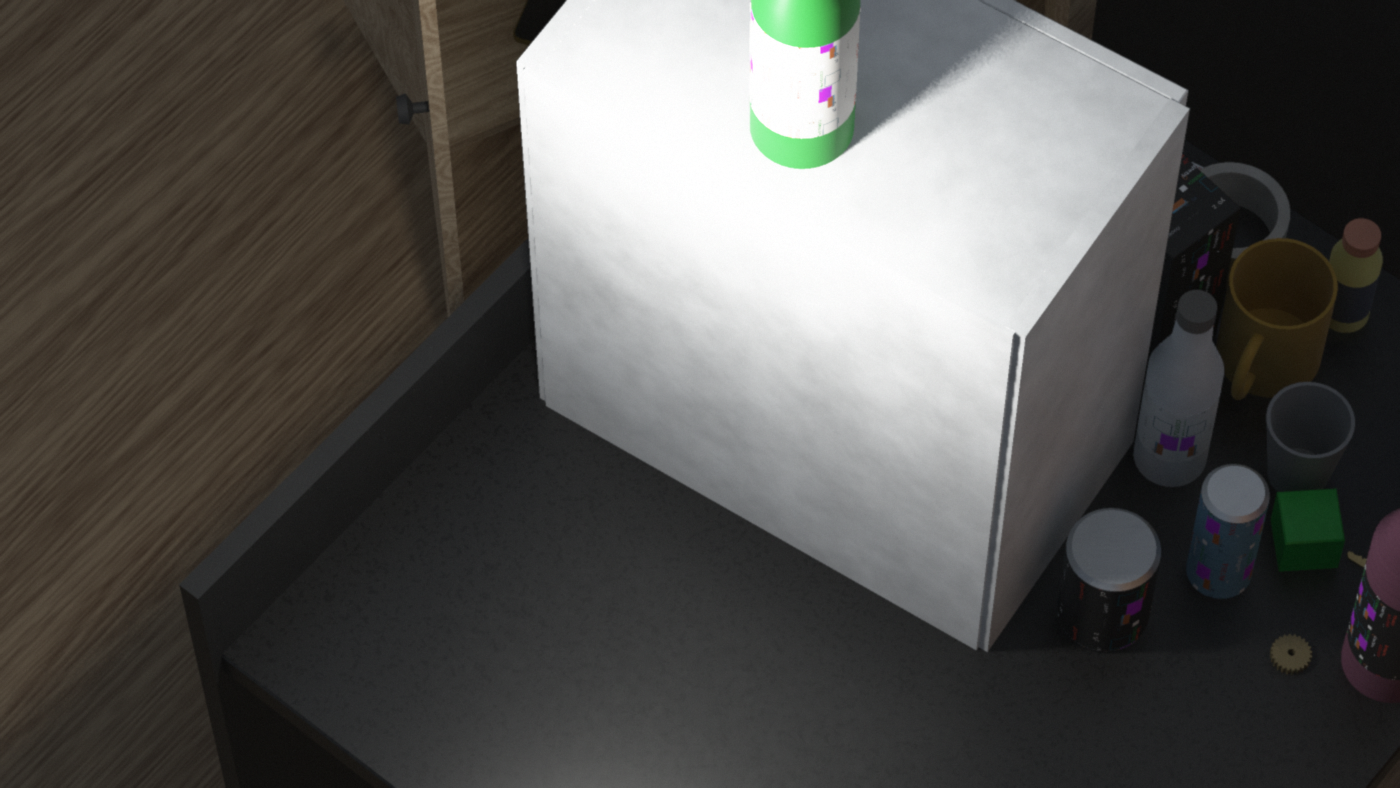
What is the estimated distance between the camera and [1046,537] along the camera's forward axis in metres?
3.385

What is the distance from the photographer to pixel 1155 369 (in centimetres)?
336.4

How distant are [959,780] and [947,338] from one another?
456mm

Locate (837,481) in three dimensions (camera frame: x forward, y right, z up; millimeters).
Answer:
(3318, 107, -68)

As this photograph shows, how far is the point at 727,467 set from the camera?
11.193 ft

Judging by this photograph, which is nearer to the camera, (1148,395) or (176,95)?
(1148,395)

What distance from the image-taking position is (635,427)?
3.453 metres

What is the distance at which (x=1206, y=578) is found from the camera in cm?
340.0

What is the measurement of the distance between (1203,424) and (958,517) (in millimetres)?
267

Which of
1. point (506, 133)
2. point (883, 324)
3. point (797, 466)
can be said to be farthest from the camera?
point (506, 133)

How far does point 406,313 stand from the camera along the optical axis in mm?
4350

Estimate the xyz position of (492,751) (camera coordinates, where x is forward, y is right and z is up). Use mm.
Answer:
(3359, -164, -282)

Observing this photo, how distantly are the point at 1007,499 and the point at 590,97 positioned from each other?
0.439 meters

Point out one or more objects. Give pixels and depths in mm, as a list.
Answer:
- can (1227, 531): 3326 mm
- cup (1306, 435): 3478 mm

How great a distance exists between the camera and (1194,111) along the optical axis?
4317mm

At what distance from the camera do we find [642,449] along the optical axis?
11.408 ft

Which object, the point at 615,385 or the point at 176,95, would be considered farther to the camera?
the point at 176,95

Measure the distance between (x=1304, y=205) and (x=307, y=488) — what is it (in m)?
1.347
